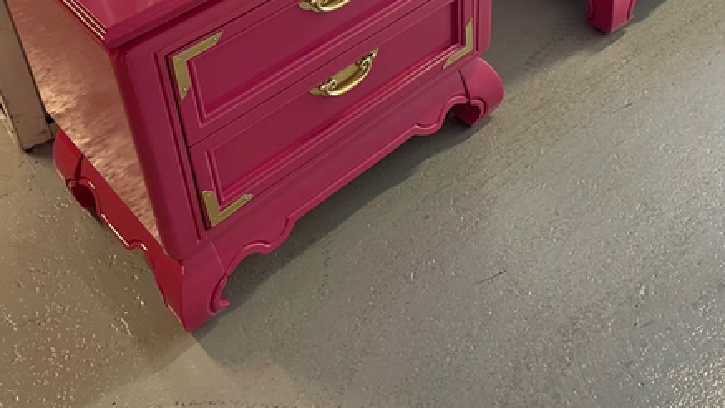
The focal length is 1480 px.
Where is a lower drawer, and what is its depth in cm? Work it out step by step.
Location: (330, 103)
Endpoints: (201, 193), (470, 7)
Size in pixels = √((470 - 201)² + (193 - 7)²) = 327 px
Physical size ≈ 48.1 cm
Distance from the camera = focal length × physical size / size in pixels = 1480 × 48.1 / 327 = 217.7 cm
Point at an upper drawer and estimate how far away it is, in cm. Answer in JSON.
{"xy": [322, 14], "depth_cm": 207.2}
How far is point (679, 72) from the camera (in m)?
2.645
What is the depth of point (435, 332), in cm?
219.5
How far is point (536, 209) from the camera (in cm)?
237.5
